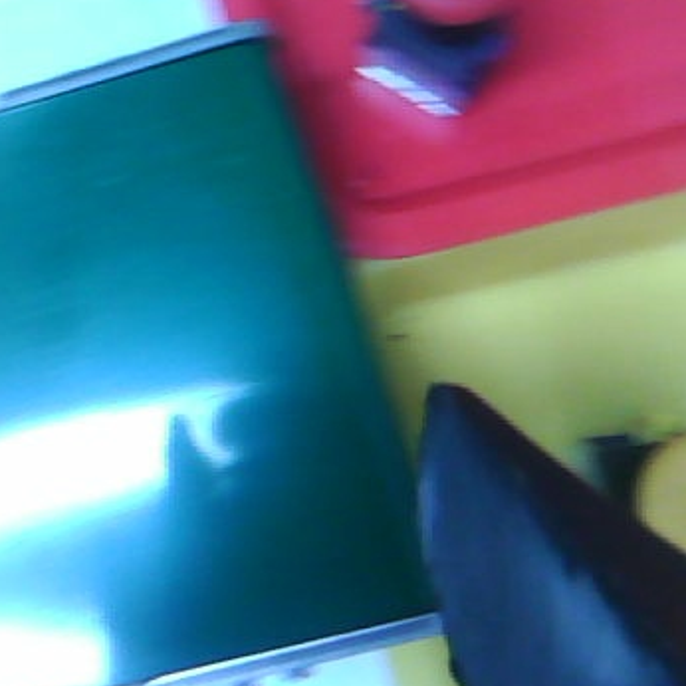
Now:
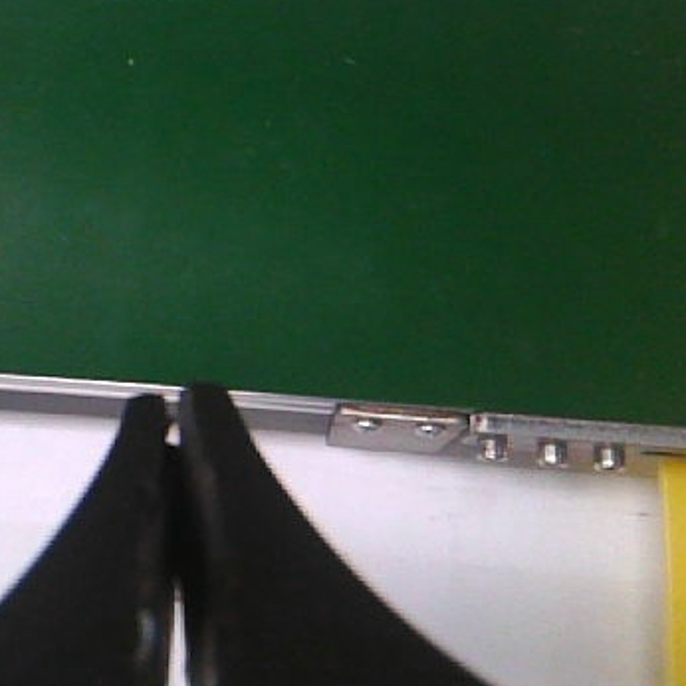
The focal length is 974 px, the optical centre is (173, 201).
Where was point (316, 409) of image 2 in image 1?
out of view
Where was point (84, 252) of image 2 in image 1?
out of view
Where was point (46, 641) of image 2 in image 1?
on the gripper
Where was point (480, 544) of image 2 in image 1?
out of view
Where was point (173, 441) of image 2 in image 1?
on the gripper
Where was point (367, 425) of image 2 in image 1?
out of view
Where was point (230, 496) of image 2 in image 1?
on the gripper
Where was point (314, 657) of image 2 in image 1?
on the gripper
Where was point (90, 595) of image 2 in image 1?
on the gripper
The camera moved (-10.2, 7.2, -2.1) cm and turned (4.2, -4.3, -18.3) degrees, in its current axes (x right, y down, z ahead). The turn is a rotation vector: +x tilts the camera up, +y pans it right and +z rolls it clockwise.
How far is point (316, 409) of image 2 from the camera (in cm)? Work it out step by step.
Same point in image 1: out of view, so can't triangulate
Depth by eye ≈ 25.0 cm
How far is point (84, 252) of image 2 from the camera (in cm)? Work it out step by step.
Same point in image 1: out of view, so can't triangulate
Depth by eye ≈ 26.8 cm
